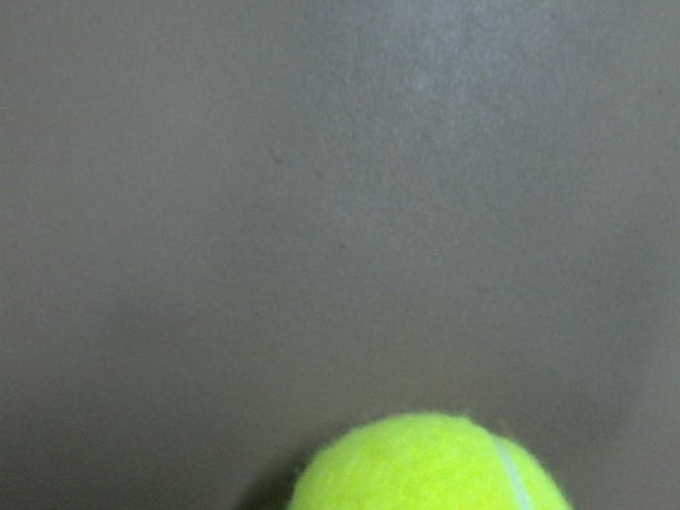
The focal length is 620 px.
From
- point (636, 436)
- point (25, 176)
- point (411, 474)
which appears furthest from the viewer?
point (636, 436)

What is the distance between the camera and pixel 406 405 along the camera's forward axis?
6.77 inches

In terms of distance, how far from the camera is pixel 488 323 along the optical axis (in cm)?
17.5

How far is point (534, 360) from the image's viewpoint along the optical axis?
177 mm

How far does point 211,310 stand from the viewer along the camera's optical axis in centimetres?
16.5

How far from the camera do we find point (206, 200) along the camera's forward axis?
165 millimetres

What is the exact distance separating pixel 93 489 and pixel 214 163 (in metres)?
0.088

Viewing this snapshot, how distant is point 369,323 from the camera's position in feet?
0.560

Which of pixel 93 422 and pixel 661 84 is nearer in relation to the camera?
pixel 93 422

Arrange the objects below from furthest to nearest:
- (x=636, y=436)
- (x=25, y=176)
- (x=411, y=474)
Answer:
(x=636, y=436) → (x=25, y=176) → (x=411, y=474)

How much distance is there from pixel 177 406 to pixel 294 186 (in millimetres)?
65

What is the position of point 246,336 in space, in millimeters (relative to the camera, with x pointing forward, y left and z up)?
(166, 25, -21)

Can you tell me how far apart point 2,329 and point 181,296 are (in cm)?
4.4

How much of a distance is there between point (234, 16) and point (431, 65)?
55mm

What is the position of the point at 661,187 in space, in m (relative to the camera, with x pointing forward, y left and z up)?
(0.183, -0.096, 0.020)

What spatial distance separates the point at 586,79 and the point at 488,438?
0.349ft

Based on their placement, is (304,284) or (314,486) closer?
(314,486)

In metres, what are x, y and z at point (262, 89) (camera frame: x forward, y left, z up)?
(0.167, 0.020, 0.044)

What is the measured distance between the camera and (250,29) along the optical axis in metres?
0.166

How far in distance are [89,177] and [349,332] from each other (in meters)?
0.078

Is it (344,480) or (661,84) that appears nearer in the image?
(344,480)

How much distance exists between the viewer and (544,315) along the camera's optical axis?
6.98 inches

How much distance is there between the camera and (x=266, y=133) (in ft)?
0.548
